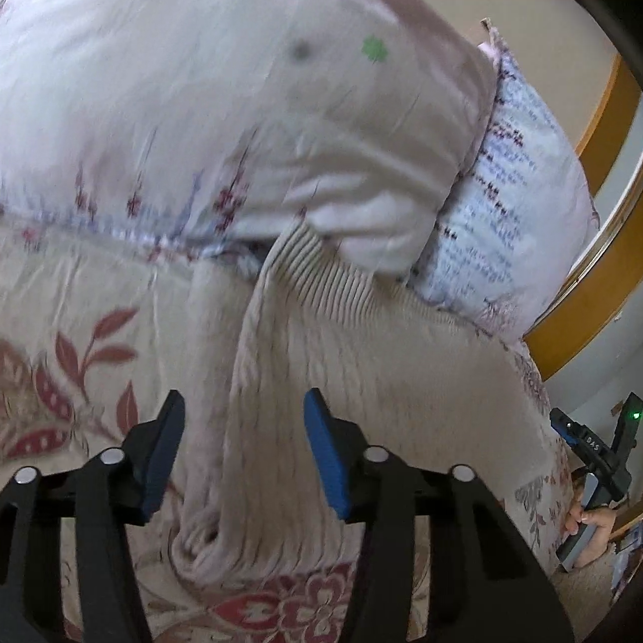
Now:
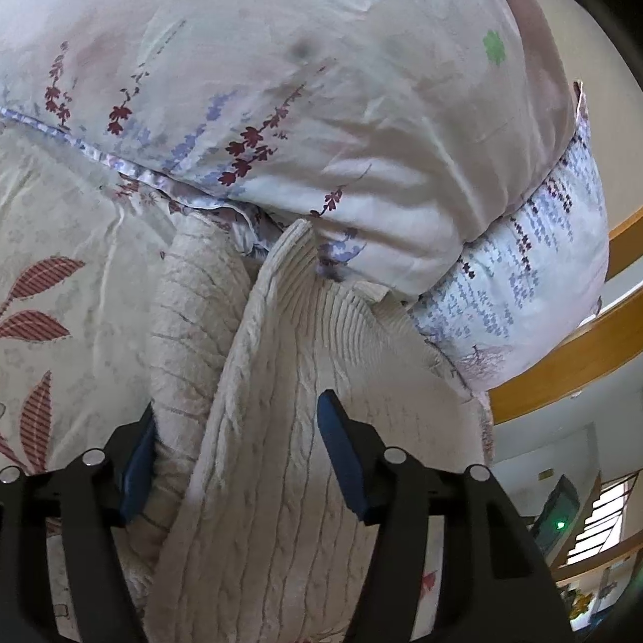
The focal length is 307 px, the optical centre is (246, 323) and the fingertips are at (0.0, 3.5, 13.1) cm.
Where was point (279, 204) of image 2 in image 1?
[263, 235]
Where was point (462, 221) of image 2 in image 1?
[421, 195]
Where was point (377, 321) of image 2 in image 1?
[379, 304]
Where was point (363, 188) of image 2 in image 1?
[322, 200]
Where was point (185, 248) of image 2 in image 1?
[198, 286]
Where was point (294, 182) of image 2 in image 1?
[267, 215]
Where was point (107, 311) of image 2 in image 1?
[162, 336]
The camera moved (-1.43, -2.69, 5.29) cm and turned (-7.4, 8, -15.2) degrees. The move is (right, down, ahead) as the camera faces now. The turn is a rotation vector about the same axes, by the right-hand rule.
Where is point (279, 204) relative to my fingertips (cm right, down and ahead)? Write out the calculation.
Match in image 1: (263, 235)
Lens distortion: small
With the camera's turn undone = (263, 235) rotated by (7.4, -8, 15.2) degrees = (249, 193)
Shift in x = 249 - 279 = -30 px
Pixels from centre = 249 - 246 = 3 px
Depth = (focal length · move right - pixels from centre · move ahead) / shift = (307 · (-1.43) - 3 · 5.29) / (-30) = (-439.01 - 15.87) / (-30) = -454.88 / (-30) = 15.2 cm
Right of the camera ≈ 1.7 cm
Down from the camera ≈ -6.3 cm
Offset = (right, down, depth) - fingertips = (1.7, -6.3, 15.2) - (0.0, 3.5, 13.1) = (1.7, -9.8, 2.1) cm
Between the fingers? no
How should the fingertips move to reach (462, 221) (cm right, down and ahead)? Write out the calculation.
Match in image 1: (421, 195)
Lens distortion: too large to triangulate
Depth by eye ≈ 18.9 cm
Right of the camera ≈ 17.2 cm
Down from the camera ≈ -8.1 cm
Offset = (right, down, depth) - fingertips = (17.2, -8.1, 18.9) - (0.0, 3.5, 13.1) = (17.2, -11.6, 5.8) cm
Between the fingers? no
